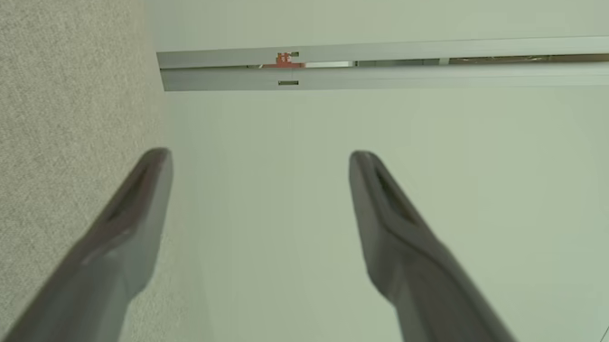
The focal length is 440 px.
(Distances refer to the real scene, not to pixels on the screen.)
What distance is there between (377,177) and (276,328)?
1.100 m

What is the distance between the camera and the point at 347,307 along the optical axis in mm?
1069

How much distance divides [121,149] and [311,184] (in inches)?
23.47

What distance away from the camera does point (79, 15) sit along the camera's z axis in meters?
0.237

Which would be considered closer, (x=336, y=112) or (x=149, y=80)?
(x=149, y=80)

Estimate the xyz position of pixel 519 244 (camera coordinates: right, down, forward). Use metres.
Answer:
(0.424, 0.145, 0.948)

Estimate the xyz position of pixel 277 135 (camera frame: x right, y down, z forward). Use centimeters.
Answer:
(-5.0, -6.6, 81.7)

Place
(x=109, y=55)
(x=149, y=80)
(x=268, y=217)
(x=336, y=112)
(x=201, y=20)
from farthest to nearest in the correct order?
(x=268, y=217) → (x=336, y=112) → (x=201, y=20) → (x=149, y=80) → (x=109, y=55)

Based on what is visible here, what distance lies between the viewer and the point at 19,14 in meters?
0.184

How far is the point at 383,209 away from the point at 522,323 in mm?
1141

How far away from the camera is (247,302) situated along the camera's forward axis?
1.074 m

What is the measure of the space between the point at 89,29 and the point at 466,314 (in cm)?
25.8

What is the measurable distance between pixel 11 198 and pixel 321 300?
36.92 inches

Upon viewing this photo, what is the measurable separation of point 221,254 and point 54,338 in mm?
952

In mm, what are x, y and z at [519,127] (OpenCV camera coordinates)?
(365, -76, 800)

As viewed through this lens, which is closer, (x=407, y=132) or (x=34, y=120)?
(x=34, y=120)

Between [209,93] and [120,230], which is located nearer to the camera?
[120,230]

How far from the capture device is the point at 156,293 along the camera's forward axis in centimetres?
37.8

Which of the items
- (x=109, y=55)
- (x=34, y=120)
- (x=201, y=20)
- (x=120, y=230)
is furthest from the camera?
(x=201, y=20)

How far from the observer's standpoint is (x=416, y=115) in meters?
0.792

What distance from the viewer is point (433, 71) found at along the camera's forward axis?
0.747 metres

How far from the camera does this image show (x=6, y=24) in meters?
0.176

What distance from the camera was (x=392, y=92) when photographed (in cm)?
76.7
